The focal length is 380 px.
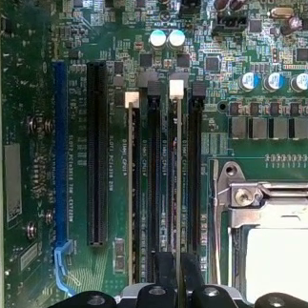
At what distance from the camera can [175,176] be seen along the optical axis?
0.621 ft

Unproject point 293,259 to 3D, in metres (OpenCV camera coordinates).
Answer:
(0.070, 0.053, 0.188)

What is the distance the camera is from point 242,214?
7.39 inches

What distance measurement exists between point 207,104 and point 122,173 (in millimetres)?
56

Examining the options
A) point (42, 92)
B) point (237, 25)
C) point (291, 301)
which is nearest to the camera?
point (291, 301)

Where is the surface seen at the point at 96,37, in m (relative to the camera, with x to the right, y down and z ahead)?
(-0.029, -0.059, 0.189)

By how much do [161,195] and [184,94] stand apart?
0.170 ft

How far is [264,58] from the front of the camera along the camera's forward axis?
0.623 ft

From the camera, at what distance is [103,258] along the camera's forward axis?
19.4 centimetres

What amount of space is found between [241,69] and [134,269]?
114mm

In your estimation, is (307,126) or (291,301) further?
(307,126)

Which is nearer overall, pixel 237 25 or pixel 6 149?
pixel 6 149

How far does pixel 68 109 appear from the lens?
190 millimetres

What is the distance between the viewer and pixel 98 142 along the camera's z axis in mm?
189

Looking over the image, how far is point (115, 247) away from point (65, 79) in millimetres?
89

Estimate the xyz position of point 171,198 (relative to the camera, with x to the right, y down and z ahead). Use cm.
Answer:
(0.9, 2.2, 19.0)

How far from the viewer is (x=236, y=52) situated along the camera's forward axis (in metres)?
0.190

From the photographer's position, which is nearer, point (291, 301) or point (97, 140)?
point (291, 301)

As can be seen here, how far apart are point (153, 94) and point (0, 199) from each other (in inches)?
3.19

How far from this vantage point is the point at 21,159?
137 millimetres

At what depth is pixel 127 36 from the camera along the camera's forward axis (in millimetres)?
189

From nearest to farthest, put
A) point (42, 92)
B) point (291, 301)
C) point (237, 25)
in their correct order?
1. point (291, 301)
2. point (42, 92)
3. point (237, 25)

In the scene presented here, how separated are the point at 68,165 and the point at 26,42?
2.76 inches
